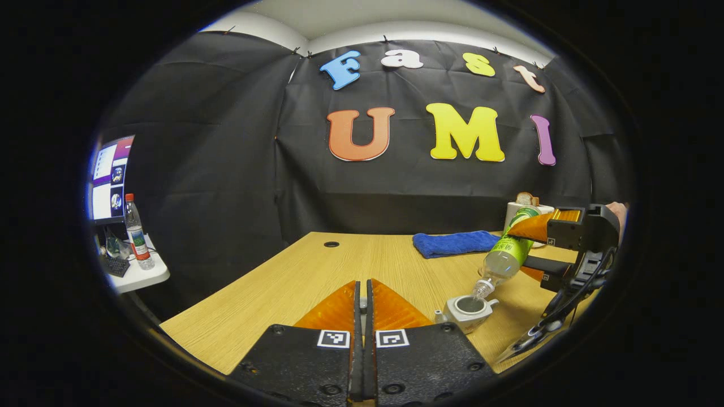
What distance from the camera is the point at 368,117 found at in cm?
72.3

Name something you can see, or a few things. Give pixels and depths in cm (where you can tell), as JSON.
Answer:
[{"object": "white container", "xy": [512, 212], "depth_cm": 51.4}, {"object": "folded blue towel", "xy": [455, 243], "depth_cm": 51.5}, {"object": "white square teapot", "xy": [468, 310], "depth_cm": 16.7}, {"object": "side table", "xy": [141, 274]}, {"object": "monitor", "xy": [110, 178]}, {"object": "wooden table", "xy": [294, 277], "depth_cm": 36.2}]

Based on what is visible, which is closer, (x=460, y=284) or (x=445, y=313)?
(x=445, y=313)

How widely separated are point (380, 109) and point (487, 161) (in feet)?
1.760

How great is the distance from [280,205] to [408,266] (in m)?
0.669

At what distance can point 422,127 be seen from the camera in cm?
66.2

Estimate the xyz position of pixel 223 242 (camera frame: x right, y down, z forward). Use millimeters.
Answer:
(-554, 158, 557)

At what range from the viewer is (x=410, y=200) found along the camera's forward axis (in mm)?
694

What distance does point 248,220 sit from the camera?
0.672 meters

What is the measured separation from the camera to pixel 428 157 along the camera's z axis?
0.668m

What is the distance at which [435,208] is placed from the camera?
676 mm

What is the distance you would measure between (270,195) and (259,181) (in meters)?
0.097

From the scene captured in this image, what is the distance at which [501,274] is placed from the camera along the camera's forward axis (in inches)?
6.21

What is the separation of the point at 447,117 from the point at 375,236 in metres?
0.656

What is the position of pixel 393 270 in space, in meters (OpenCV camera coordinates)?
(0.079, 0.176, 0.416)

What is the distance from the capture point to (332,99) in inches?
29.85

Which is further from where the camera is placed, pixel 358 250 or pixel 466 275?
pixel 358 250

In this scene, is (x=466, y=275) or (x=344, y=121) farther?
(x=344, y=121)
